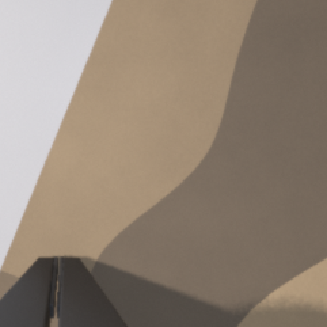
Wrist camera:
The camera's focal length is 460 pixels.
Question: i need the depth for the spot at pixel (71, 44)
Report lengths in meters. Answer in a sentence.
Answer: The camera is separated from the spot at pixel (71, 44) by 0.145 meters.

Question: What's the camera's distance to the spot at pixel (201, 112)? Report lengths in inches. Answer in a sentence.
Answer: The spot at pixel (201, 112) has a depth from the camera of 5.9 inches.

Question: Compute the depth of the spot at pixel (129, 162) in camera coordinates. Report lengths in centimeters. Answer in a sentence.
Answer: Along the camera's viewing axis, the spot at pixel (129, 162) is 15.3 centimeters out.

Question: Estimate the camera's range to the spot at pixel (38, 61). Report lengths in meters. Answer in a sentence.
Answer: The spot at pixel (38, 61) appears at a camera distance of 0.146 meters.

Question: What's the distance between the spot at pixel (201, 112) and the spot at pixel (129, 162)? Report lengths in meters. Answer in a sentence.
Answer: The direct distance between the spot at pixel (201, 112) and the spot at pixel (129, 162) works out to 0.028 meters.

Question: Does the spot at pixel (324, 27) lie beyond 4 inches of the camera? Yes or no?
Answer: yes

